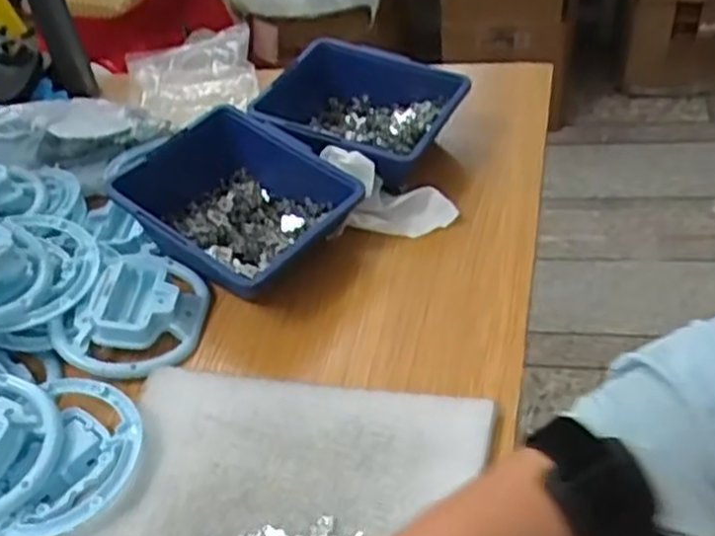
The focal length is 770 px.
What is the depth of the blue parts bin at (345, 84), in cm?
59.9
